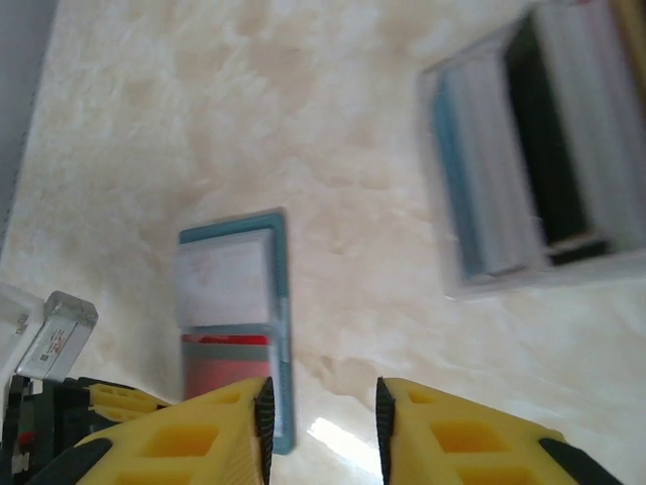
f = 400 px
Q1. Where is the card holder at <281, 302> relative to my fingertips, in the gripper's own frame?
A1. The hand-frame displacement from the fingertips to the card holder at <281, 302> is 28 mm left, 78 mm down and 157 mm forward.

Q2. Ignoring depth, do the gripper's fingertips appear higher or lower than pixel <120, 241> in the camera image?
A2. In the camera image, the gripper's fingertips appear lower than pixel <120, 241>.

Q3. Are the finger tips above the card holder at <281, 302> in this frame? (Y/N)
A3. N.

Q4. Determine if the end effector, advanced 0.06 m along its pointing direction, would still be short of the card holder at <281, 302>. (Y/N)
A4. Y.

